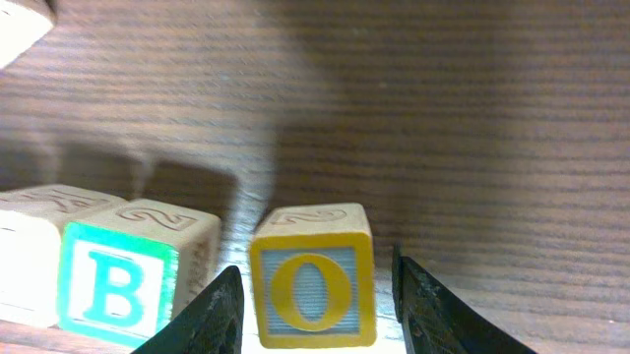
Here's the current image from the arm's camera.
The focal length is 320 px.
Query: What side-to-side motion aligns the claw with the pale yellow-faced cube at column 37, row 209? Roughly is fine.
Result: left: 7 cm
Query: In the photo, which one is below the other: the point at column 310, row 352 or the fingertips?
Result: the point at column 310, row 352
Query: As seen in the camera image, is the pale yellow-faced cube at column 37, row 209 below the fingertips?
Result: no
